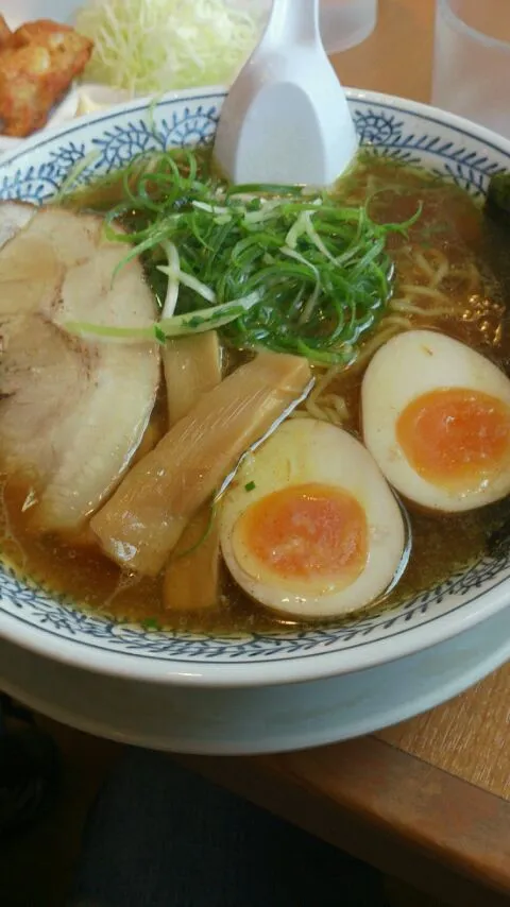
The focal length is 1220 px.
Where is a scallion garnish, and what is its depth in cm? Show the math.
Position in the image: (252, 261)
Opposite edges: (108, 220), (389, 296)
Size in pixels = √((389 - 108)² + (296 - 220)²) = 291 px
Actual size ≈ 9.1 cm
Depth = focal length × actual size / size in pixels = 1220 × 9.1 / 291 = 38.2 cm
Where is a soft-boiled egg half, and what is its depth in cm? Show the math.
Position in the image: (311, 523)
Opposite edges: (279, 427), (343, 612)
Size in pixels = √((343 - 279)² + (612 - 427)²) = 196 px
Actual size ≈ 5.2 cm
Depth = focal length × actual size / size in pixels = 1220 × 5.2 / 196 = 32.4 cm
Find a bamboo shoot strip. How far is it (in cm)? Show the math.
Position in the image: (203, 526)
Opposite edges: (190, 337), (194, 609)
Size in pixels = √((194 - 190)² + (609 - 337)²) = 272 px
Actual size ≈ 7.4 cm
Depth = focal length × actual size / size in pixels = 1220 × 7.4 / 272 = 33.2 cm
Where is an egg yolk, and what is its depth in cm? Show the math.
Position in the image: (307, 533)
Opposite edges: (237, 525), (367, 542)
Size in pixels = √((367 - 237)² + (542 - 525)²) = 131 px
Actual size ≈ 3.4 cm
Depth = focal length × actual size / size in pixels = 1220 × 3.4 / 131 = 31.7 cm
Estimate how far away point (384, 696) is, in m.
0.315
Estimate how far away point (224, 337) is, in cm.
37.1
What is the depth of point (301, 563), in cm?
31.7
